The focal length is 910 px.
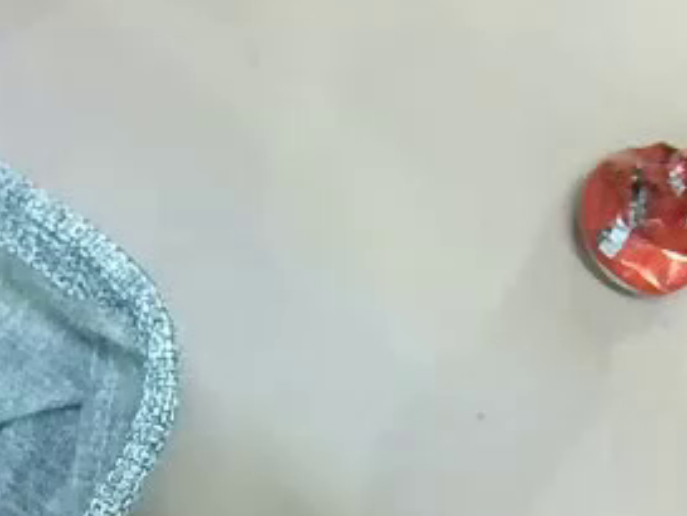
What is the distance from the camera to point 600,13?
1.095ft

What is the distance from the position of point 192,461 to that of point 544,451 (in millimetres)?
115

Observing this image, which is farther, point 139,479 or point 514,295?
point 514,295

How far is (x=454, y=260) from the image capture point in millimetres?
293

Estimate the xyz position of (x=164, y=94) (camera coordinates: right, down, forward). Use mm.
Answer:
(-54, -51, 275)

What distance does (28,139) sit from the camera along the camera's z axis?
10.22 inches

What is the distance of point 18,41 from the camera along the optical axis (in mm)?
265

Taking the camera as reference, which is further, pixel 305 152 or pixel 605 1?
pixel 605 1

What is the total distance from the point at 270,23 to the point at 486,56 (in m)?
0.077

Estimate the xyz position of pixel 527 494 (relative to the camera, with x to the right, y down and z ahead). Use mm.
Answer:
(61, 75, 285)

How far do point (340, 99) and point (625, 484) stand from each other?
0.160m

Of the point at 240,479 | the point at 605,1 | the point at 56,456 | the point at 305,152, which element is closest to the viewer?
the point at 56,456

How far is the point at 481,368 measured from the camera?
0.289 metres

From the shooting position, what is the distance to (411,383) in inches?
11.04

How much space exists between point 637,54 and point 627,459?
0.150 metres

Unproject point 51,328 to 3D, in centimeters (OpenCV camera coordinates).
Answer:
(-7.3, 1.7, 22.2)

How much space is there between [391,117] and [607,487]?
0.142 m

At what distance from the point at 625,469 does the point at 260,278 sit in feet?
0.461

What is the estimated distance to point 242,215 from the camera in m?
0.275

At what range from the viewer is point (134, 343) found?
168mm

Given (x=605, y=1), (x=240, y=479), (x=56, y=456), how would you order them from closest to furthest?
(x=56, y=456), (x=240, y=479), (x=605, y=1)

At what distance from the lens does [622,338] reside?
1.009 ft
